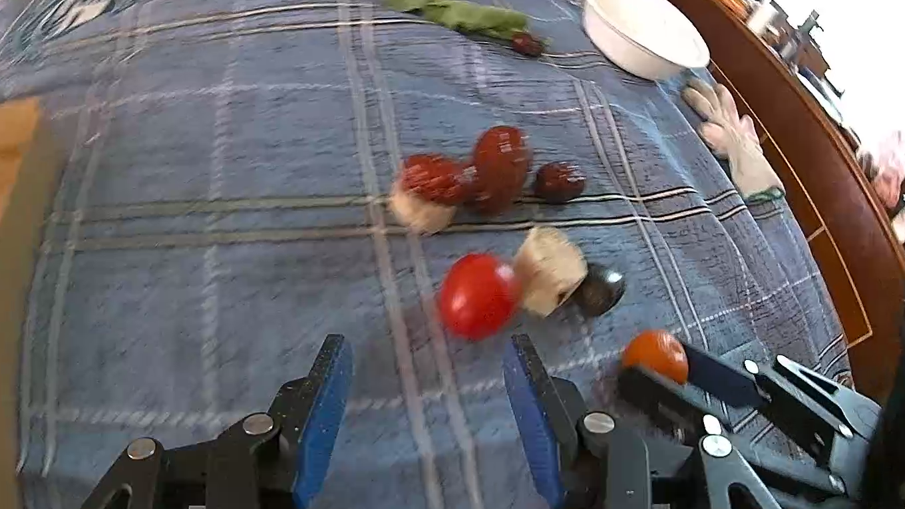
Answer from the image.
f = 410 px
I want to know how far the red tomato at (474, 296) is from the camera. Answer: Roughly 14.2 cm.
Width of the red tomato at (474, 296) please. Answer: Roughly 2.9 cm.
